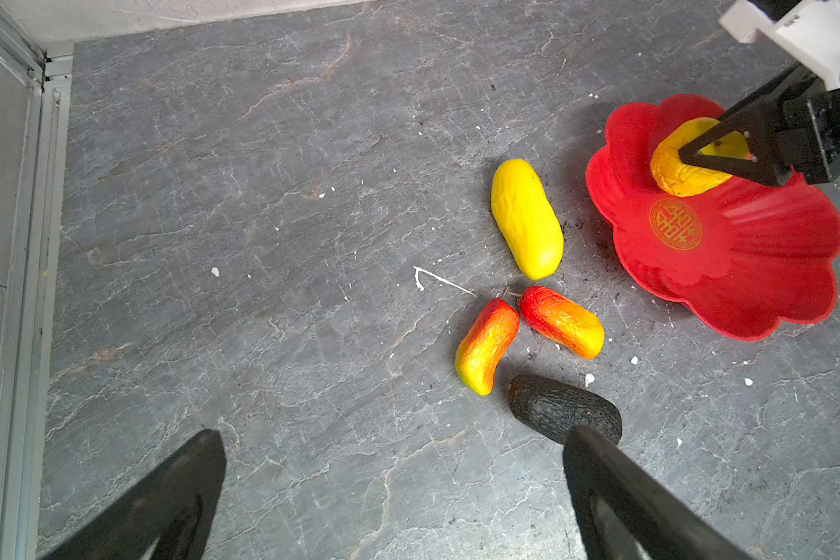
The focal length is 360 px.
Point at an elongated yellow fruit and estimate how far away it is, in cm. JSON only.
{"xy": [521, 208], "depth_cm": 34.9}
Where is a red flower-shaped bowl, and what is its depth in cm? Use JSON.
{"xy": [732, 250], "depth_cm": 38.4}
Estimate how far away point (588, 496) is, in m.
0.08
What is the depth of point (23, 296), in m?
0.36
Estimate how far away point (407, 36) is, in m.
0.48
